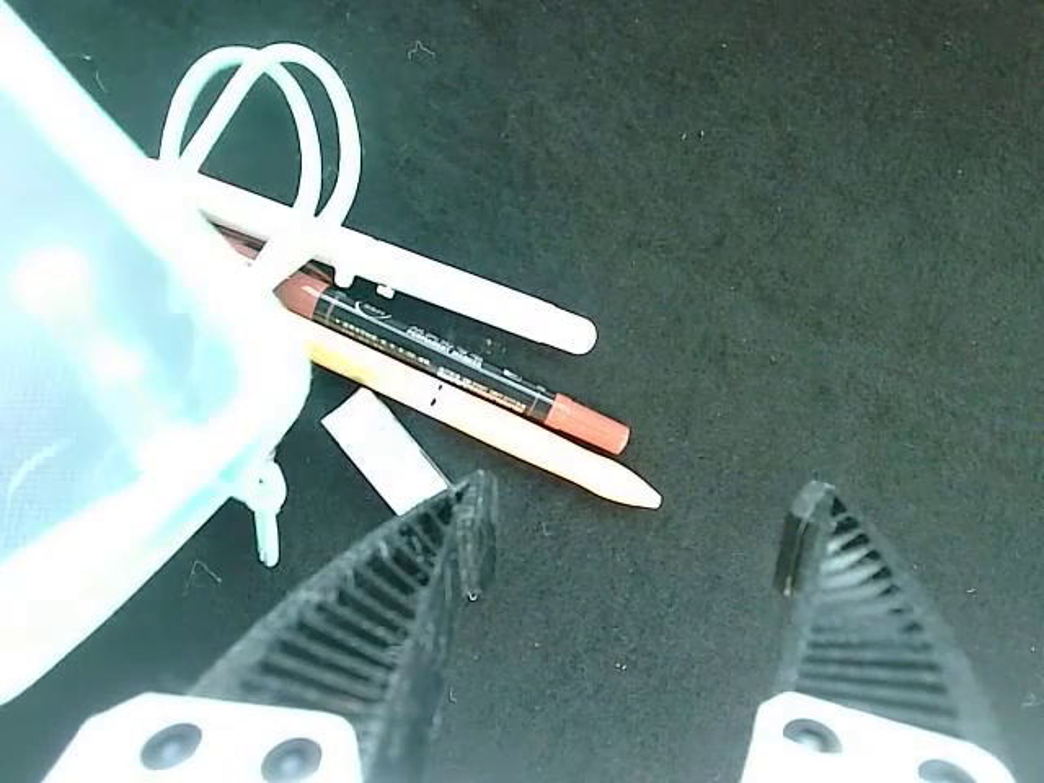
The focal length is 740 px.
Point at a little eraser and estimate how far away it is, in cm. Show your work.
Location: (384, 449)
Opposite edges: (362, 472), (409, 434)
Span in pixels = √((409 - 362)² + (472 - 434)²) = 60 px
Physical span ≈ 1.7 cm
Depth = focal length · physical span / span in pixels = 740 · 1.7 / 60 = 21.0 cm
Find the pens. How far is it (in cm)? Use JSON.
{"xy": [459, 372], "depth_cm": 22.3}
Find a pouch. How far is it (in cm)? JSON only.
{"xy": [98, 376], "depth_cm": 22.1}
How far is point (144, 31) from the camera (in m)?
0.238
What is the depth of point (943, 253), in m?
0.255
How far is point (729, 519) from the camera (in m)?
0.238
